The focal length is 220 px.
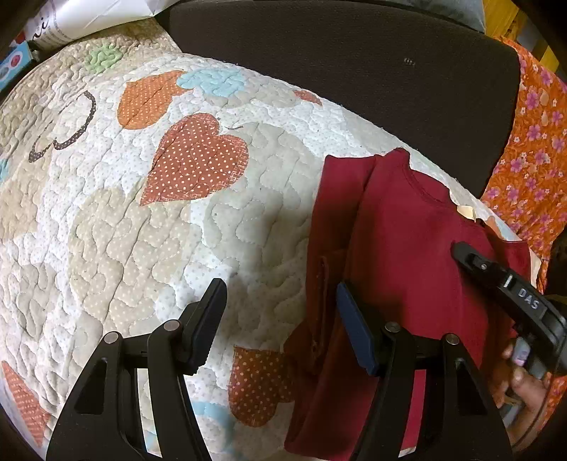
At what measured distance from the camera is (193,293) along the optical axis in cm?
13.3

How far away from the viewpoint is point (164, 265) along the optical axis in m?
0.133

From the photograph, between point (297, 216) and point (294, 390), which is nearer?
point (294, 390)

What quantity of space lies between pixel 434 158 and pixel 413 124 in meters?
0.068

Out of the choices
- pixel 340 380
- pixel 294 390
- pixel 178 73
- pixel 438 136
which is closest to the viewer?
pixel 340 380

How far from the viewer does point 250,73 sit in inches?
9.36

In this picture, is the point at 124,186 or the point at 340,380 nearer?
the point at 340,380

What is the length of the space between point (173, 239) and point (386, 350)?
141mm

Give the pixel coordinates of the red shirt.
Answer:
(408, 248)

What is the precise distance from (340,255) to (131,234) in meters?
0.146

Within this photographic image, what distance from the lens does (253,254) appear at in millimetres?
150

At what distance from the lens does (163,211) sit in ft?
0.472

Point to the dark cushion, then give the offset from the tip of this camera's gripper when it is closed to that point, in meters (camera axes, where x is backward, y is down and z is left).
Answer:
[354, 71], offset (-0.091, -0.250, -0.099)

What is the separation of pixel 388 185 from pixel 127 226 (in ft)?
0.664

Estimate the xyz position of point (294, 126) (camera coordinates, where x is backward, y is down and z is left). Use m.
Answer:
(-0.198, -0.105, -0.013)

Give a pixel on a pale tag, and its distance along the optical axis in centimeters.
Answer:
[468,212], 19.1 centimeters

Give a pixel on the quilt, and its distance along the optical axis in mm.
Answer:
(177, 248), 139 mm

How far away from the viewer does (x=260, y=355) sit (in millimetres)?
130

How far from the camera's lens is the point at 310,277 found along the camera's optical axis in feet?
0.450

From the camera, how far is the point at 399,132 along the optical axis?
0.263 metres

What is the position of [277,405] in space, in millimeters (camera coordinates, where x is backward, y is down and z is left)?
(-117, 120, 2)
